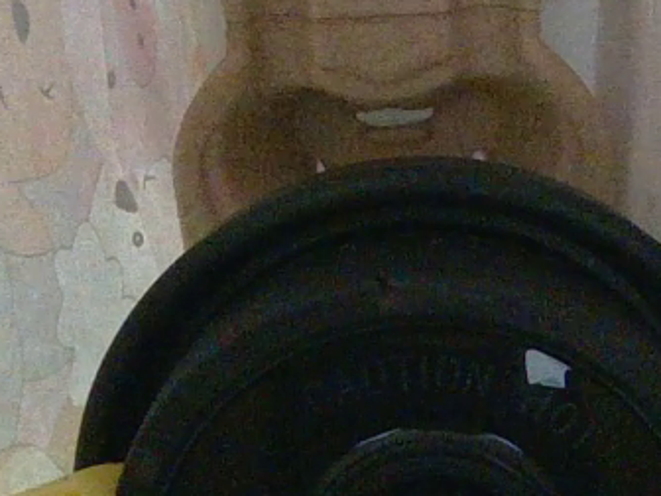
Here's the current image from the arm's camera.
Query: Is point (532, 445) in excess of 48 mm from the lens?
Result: yes
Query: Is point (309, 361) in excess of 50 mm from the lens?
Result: yes
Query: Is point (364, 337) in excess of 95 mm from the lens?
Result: no
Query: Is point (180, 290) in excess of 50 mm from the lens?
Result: yes
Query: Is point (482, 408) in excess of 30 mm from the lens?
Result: yes
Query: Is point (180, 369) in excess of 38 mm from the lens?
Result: yes
